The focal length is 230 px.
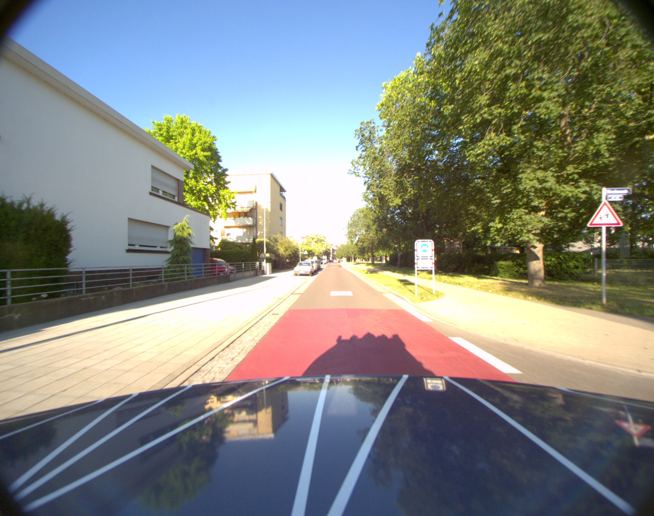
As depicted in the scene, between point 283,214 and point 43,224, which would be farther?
point 283,214

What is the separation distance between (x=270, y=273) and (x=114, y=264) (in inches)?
513

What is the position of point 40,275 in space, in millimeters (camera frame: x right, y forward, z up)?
(-6862, 5479, -357)

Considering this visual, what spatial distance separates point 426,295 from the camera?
31.7 feet

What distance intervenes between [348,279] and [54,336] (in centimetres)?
1549

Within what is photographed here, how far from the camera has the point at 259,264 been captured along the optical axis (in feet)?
71.2

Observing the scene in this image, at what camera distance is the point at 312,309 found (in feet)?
26.7

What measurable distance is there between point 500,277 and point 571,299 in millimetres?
6896

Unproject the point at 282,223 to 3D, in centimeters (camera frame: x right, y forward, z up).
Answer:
(-882, 4442, 711)

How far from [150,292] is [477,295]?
12452mm

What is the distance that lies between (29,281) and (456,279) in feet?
57.3

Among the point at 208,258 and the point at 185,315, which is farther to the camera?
the point at 208,258

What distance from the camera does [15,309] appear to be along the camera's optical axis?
17.2 feet

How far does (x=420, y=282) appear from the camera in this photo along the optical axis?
562 inches

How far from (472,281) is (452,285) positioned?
1.48 metres

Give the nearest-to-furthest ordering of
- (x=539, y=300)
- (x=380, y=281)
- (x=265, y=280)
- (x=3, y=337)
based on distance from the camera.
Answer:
(x=3, y=337) < (x=539, y=300) < (x=380, y=281) < (x=265, y=280)

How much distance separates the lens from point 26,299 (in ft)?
17.5

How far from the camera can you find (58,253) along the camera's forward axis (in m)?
5.83

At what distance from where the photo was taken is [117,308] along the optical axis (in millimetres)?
6996

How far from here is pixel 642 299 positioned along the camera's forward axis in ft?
23.0

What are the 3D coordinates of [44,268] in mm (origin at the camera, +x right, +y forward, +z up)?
(-6856, 5537, -194)

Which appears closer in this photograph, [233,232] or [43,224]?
[43,224]

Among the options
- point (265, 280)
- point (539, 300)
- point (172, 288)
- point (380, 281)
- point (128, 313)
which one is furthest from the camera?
point (265, 280)
